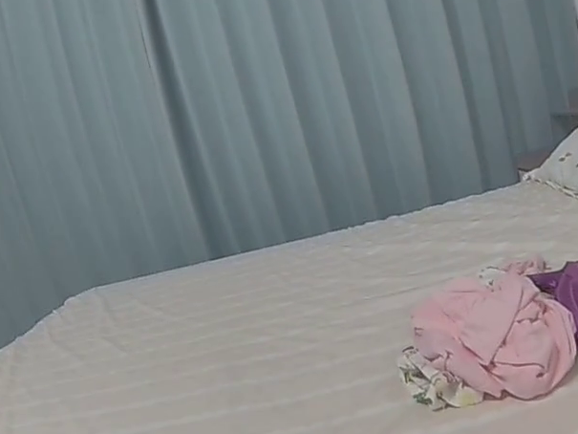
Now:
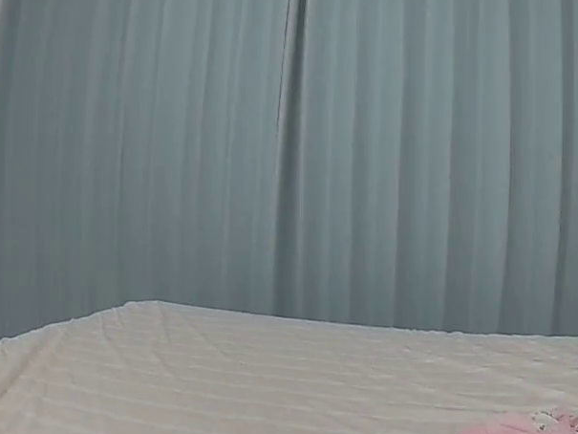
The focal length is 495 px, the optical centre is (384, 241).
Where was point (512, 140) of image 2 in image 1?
[391, 13]
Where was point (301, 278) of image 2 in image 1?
[226, 215]
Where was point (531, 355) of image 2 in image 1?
[468, 216]
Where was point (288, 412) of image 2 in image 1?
[246, 349]
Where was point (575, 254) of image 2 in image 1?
[485, 108]
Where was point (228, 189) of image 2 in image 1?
[125, 153]
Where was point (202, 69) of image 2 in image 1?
[57, 43]
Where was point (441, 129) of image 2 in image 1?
[317, 23]
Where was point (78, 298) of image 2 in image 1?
[22, 316]
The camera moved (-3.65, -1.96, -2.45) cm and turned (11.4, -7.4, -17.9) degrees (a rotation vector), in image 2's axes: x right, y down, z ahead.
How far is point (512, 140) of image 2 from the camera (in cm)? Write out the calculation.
Same point in image 1: (391, 13)
Lens distortion: too large to triangulate
Depth by eye ≈ 186.5 cm
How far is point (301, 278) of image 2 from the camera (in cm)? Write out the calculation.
Same point in image 1: (226, 215)
Lens distortion: small
Without the rotation = (226, 215) rotated by (-11.4, 7.4, 17.9) degrees = (293, 275)
Disparity in x = 293 - 301 = -8 px, too small to triangulate
Depth by eye ≈ 198.5 cm
